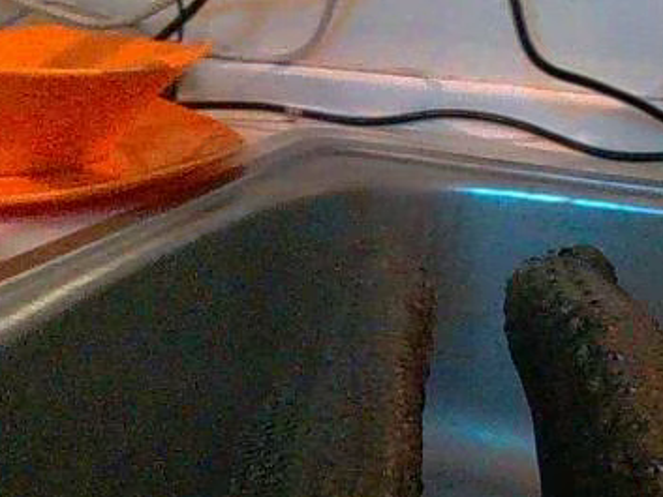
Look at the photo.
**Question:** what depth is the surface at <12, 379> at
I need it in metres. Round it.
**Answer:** 0.25

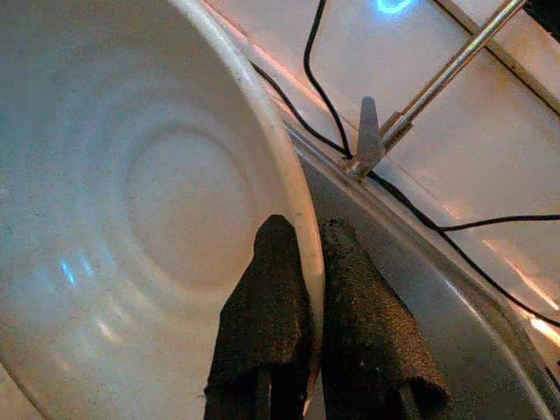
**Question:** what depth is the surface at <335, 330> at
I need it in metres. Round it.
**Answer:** 0.06

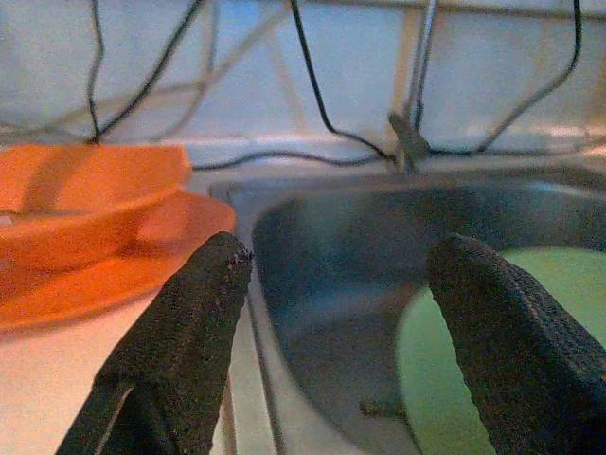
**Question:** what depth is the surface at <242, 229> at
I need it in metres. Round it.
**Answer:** 0.36

